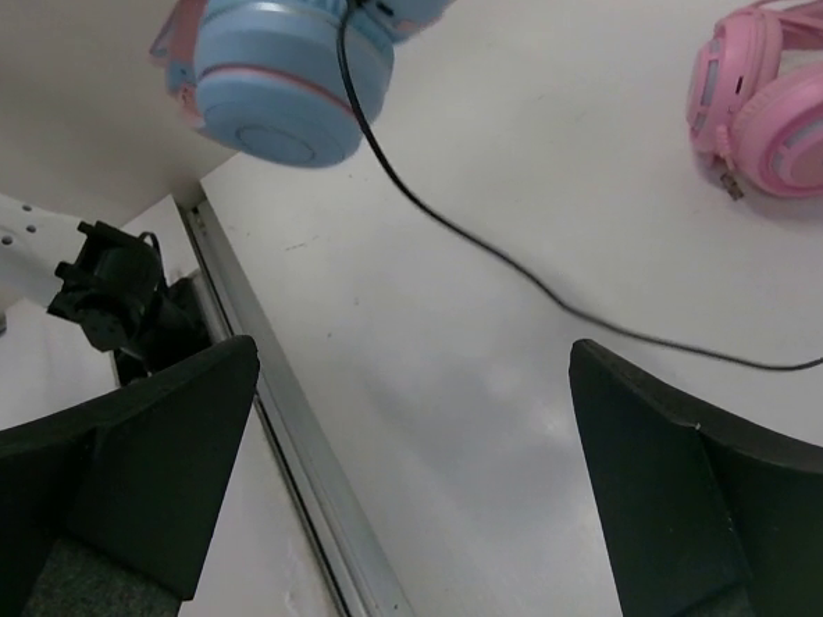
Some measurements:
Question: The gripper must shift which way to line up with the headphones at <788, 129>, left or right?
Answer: right

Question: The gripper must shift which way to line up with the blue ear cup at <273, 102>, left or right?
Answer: left

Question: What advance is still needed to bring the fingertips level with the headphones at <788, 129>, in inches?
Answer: 8.8 in

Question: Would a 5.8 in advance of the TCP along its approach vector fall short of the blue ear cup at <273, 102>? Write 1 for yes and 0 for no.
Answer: 0

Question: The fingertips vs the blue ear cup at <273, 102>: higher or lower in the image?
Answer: lower

